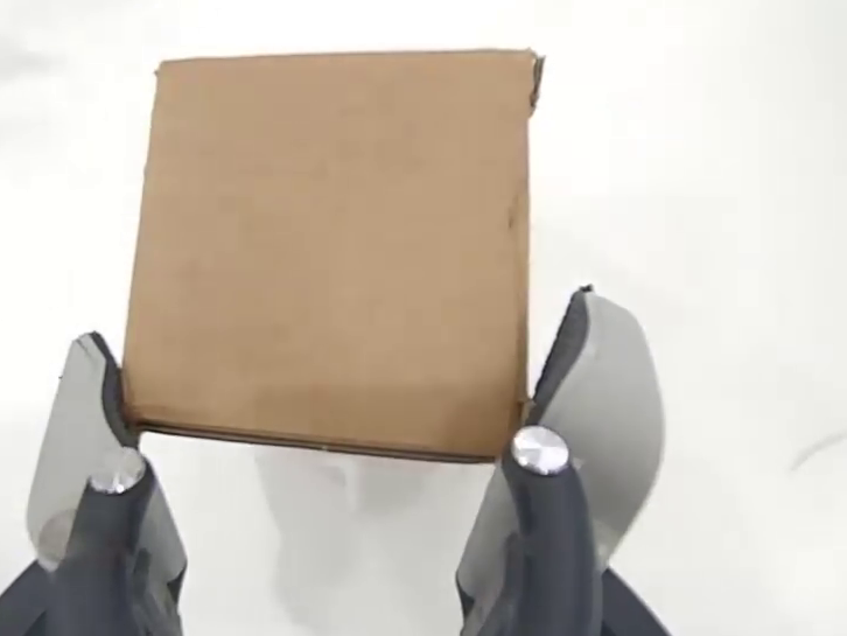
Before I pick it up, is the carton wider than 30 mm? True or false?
True
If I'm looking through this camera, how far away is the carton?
About 105 mm
